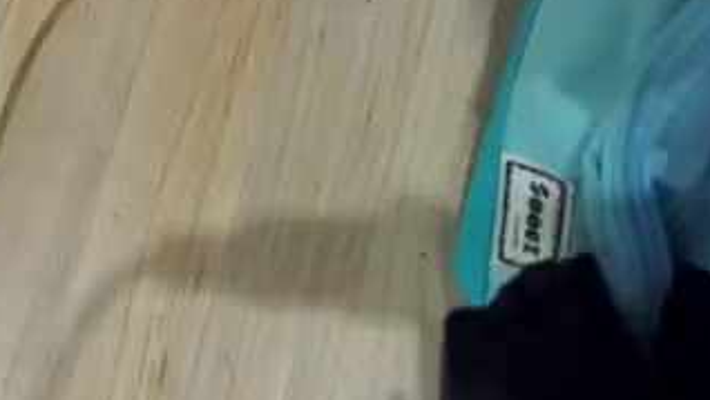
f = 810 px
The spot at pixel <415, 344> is 0.0 cm above the table.
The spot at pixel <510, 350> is 13.7 cm above the table.
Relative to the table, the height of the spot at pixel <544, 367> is 14.0 cm.
